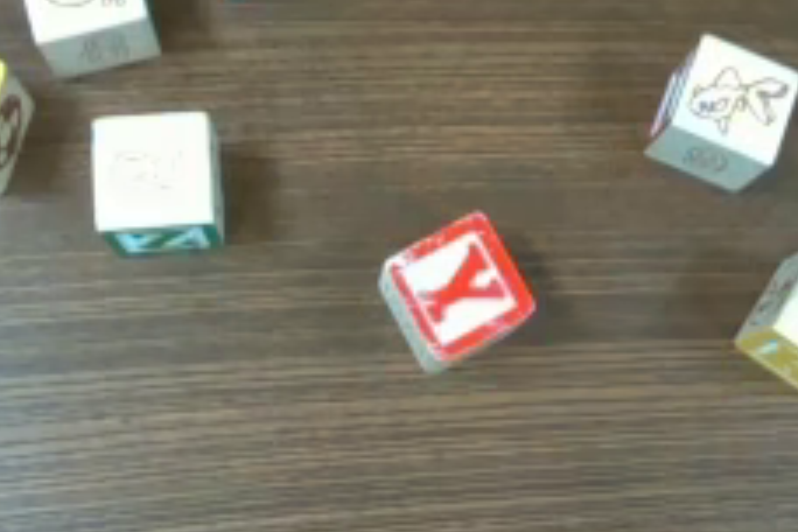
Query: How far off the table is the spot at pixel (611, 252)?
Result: 0.0 centimeters
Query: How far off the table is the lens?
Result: 31.5 centimeters
